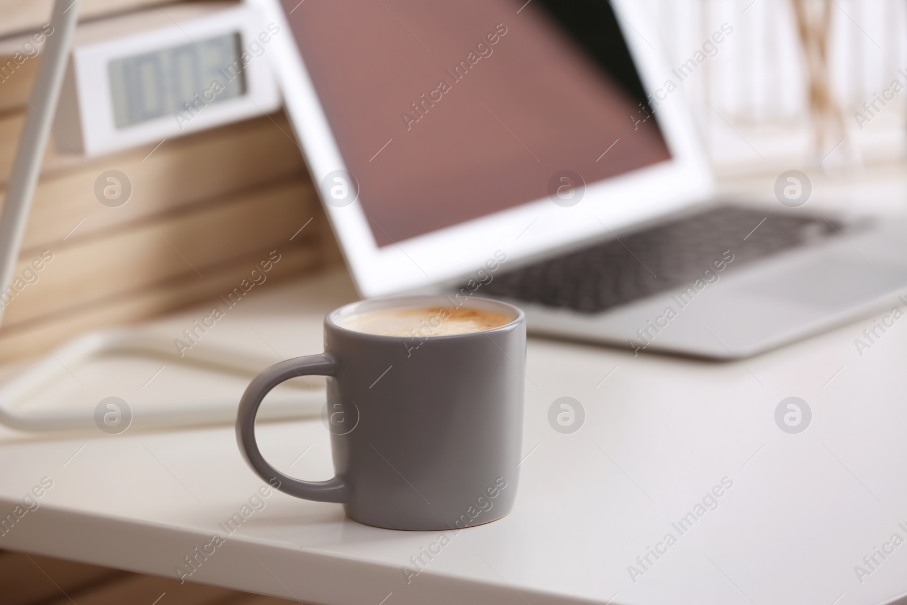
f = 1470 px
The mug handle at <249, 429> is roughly 5.0 cm across.
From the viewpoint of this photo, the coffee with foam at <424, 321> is 65.0 cm away.
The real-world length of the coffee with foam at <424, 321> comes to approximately 7.6 cm.
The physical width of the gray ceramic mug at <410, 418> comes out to 11.9 cm.
